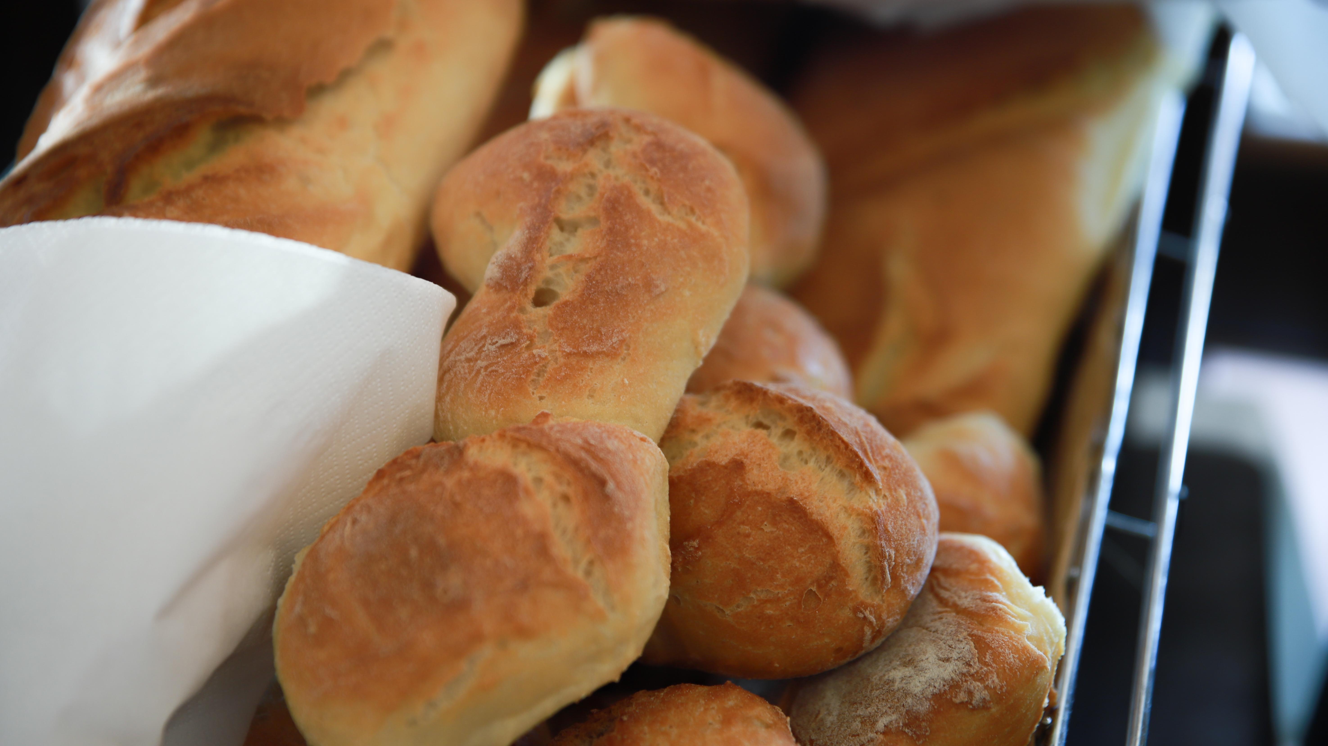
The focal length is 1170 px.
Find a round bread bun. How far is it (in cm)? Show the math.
Location: (478, 588)
Endpoints: (287, 697), (664, 479)
Apparent size = √((664 - 287)² + (697 - 479)²) = 435 px
Real size ≈ 9.0 cm
Depth = focal length × real size / apparent size = 1170 × 9.0 / 435 = 24.2 cm
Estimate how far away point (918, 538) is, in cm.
28.7
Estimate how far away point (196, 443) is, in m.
0.254
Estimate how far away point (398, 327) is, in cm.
28.2
